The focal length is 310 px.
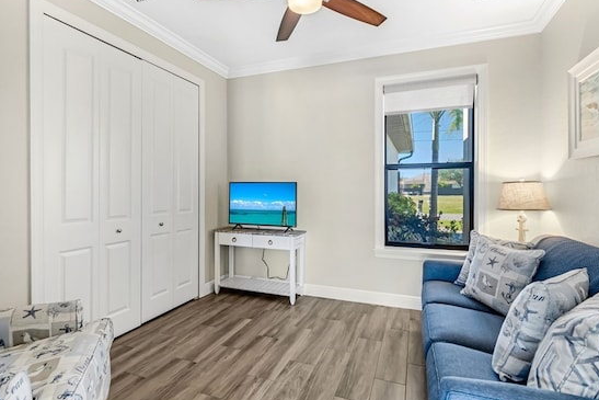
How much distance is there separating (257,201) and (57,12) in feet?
7.57

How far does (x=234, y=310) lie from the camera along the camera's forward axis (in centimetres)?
315

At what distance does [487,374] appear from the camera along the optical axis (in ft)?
4.16

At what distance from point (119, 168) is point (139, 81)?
807mm

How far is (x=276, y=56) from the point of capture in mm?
3491

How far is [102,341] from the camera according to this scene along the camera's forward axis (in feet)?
5.11

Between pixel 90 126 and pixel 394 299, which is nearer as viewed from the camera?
pixel 90 126

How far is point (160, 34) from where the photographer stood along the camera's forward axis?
2.87 metres

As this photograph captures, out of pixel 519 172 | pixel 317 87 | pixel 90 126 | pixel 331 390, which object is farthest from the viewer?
pixel 317 87

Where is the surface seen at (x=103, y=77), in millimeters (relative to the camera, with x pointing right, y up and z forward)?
(-1555, 975, 2401)

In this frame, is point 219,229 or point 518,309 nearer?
point 518,309

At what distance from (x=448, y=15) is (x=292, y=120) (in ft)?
5.96

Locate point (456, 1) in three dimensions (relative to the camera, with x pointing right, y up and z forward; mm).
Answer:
(1266, 1607, 2454)

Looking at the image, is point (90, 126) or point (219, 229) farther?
point (219, 229)

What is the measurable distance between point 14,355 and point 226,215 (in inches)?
102

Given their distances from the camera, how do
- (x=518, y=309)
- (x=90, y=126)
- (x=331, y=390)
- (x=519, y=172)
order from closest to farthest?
1. (x=518, y=309)
2. (x=331, y=390)
3. (x=90, y=126)
4. (x=519, y=172)

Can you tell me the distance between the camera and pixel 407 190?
3.35 metres

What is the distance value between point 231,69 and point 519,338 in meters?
3.82

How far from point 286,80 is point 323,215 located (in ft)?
5.48

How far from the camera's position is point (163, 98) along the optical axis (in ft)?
9.73

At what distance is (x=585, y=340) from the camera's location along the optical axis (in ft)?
3.17

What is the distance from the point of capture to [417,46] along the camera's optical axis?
3.09 meters

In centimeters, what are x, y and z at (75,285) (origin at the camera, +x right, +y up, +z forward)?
(-165, -62, 225)
